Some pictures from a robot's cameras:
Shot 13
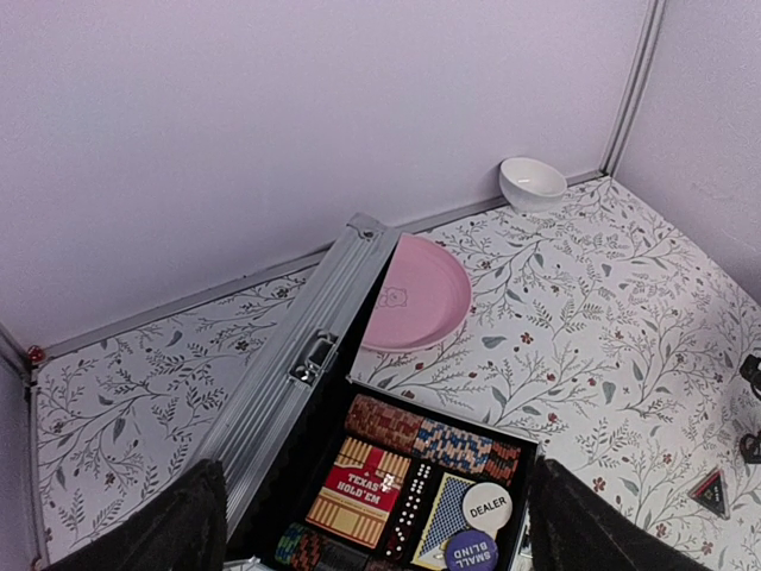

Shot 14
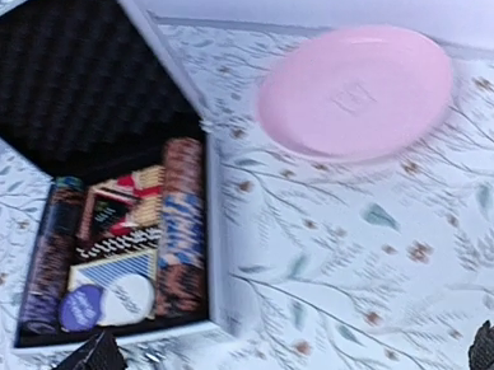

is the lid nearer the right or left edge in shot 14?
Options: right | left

left

